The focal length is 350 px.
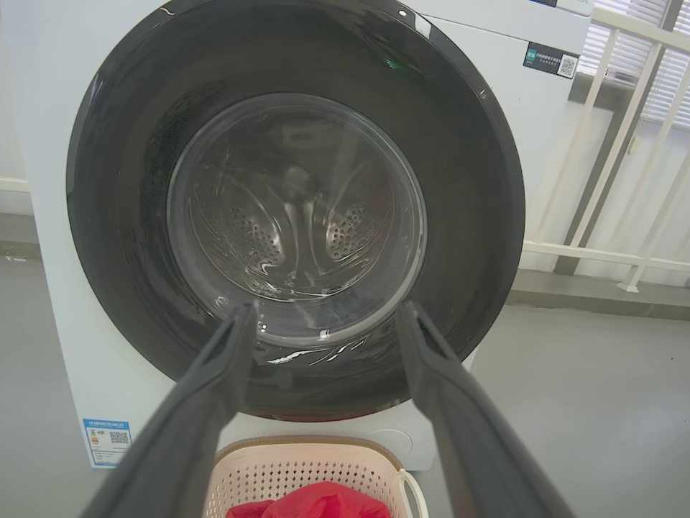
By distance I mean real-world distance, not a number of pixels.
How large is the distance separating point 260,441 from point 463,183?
1.550 feet

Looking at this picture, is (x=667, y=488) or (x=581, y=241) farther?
(x=581, y=241)

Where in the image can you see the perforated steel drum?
(295, 230)

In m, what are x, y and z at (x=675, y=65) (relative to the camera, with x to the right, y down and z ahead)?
(1.307, -0.765, 1.353)

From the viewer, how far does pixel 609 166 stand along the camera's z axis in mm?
1448

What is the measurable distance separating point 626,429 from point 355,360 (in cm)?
97.4

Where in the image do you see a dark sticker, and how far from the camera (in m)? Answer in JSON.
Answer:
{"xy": [550, 60], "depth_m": 0.414}

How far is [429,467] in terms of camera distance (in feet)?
1.912

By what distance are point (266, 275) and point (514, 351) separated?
41.19 inches

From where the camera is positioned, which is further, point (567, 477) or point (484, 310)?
point (567, 477)

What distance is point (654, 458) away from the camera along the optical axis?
868 millimetres

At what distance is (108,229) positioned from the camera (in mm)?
395

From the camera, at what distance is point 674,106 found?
54.29 inches

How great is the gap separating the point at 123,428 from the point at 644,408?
1411mm

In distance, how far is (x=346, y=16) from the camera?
0.338 metres

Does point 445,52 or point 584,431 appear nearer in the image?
point 445,52

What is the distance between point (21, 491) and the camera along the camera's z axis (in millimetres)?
484

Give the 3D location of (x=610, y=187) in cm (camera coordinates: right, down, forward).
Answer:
(115.0, -31.0, 151.2)

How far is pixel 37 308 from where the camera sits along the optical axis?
2.879 ft
